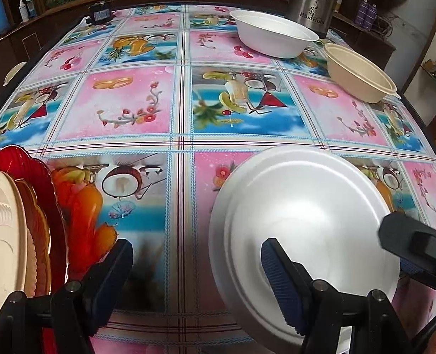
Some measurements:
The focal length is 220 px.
farther of the red plate seen at [41, 178] and the white foam plate seen at [307, 231] = The white foam plate.
the spot at [63, 36] or the table seen at [122, 107] nearer camera = The table seen at [122, 107].
the spot at [354, 103] observed depth = 11 inches.
the white bowl seen at [273, 38] camera distance = 10 inches.
the spot at [327, 274] camera range = 5 inches.
more distant: the spot at [165, 348] or the spot at [248, 35] = The spot at [248, 35].
